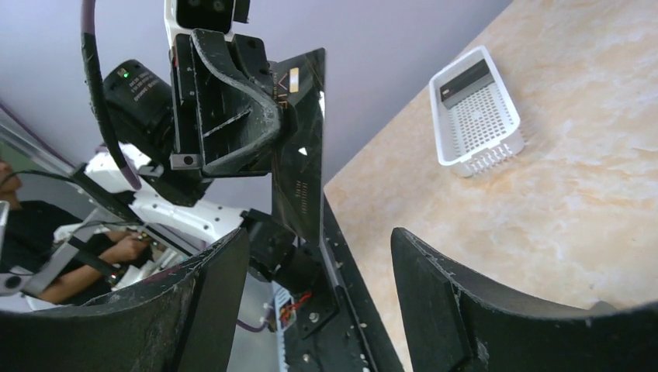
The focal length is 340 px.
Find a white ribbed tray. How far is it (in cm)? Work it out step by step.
Location: (478, 136)
Edge pixels: (434, 131), (509, 95)
Apparent size = sqrt((509 - 434)^2 + (131 - 95)^2) = 83 px
Physical size: about 10.6 cm
Depth = focal length * physical size / apparent size = 340 * 10.6 / 83 = 43.4 cm
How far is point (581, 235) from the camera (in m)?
0.295
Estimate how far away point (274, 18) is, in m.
0.657
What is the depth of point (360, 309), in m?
0.437
